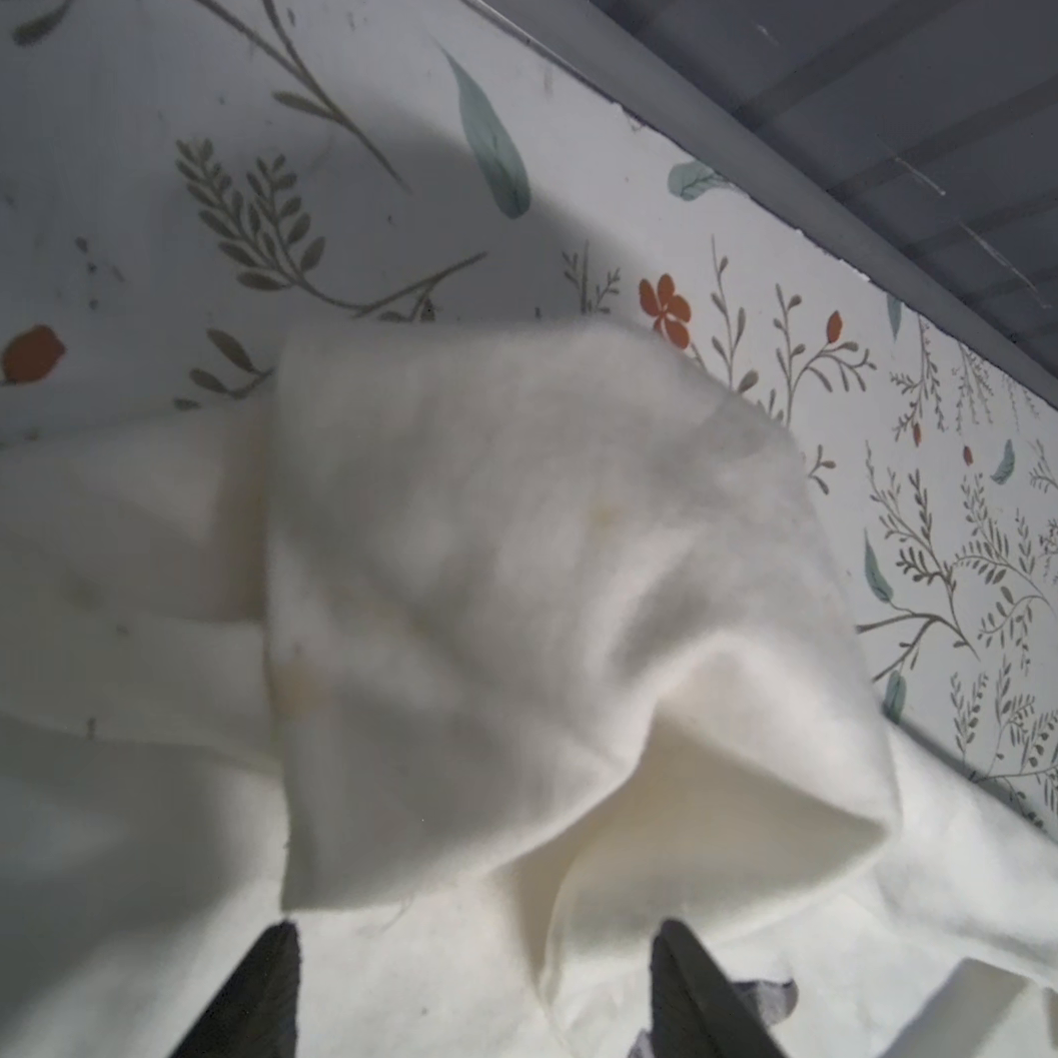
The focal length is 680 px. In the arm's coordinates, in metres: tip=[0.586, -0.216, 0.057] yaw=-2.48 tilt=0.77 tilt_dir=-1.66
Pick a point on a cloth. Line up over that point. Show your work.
Cloth: at (40, 792)
Spot straight below the gripper: (361, 891)
Gap right in the image ≈ -0.050 m
Gap up in the image ≈ 0.024 m
Image right, in the arm's axes = (cos(yaw), sin(yaw)) = (cos(-2.48), sin(-2.48)) = (-0.789, -0.614)
Image up, in the arm's axes = (-sin(yaw), cos(yaw)) = (0.614, -0.789)
Move = gap right · image right + gap up · image up = -0.050 · (-0.789, -0.614) + 0.024 · (0.614, -0.789) = (0.054, 0.012) m
Target = tip + move = (0.586, -0.216) + (0.054, 0.012) = (0.640, -0.204) m
Length of the move = √(0.054² + 0.012²) = 0.055 m
Lined up already (within 0.02 m)? 0.055 ≥ 0.02, so no
